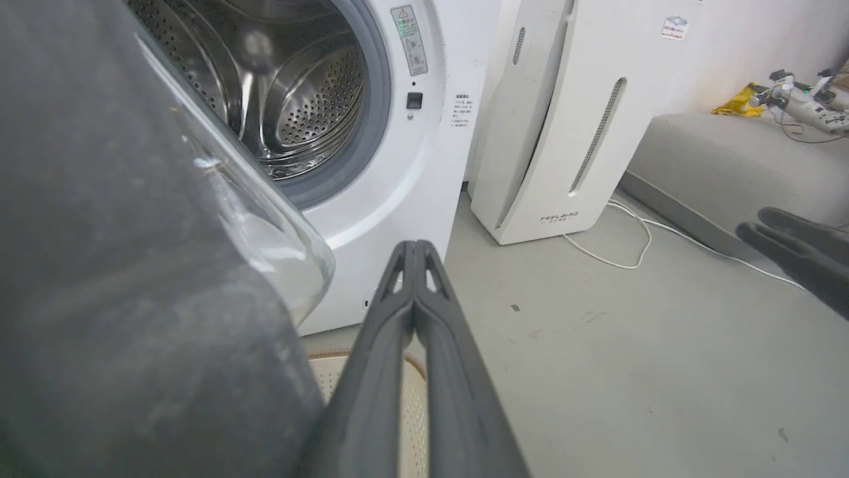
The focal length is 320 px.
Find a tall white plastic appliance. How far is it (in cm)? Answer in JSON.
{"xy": [597, 48], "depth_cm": 63.6}
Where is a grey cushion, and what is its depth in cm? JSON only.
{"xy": [718, 166], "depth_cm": 95.1}
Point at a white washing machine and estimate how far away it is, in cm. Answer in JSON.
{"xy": [367, 163], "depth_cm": 48.4}
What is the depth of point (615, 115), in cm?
74.7
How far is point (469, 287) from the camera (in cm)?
84.8
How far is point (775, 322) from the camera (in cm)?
85.0
